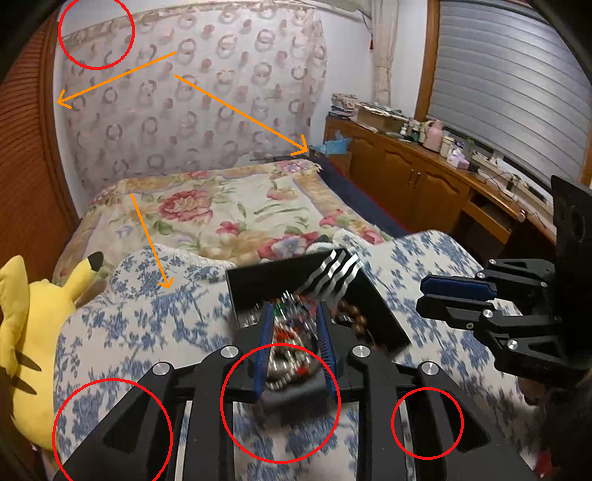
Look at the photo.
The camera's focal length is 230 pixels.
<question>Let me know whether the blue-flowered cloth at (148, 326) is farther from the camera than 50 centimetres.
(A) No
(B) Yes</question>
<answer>A</answer>
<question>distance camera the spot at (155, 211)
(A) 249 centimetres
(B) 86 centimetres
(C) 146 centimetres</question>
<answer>B</answer>
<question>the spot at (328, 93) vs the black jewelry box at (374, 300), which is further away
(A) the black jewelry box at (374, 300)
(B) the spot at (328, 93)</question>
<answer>B</answer>
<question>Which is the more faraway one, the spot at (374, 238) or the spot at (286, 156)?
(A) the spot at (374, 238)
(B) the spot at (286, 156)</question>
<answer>B</answer>
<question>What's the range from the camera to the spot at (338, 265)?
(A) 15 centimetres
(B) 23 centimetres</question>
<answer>B</answer>
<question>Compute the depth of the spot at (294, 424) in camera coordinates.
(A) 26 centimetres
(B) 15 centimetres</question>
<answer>B</answer>
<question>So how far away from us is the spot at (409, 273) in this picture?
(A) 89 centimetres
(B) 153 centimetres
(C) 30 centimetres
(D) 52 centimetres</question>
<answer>C</answer>
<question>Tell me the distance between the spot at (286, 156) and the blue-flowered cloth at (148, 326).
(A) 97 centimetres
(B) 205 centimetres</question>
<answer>B</answer>
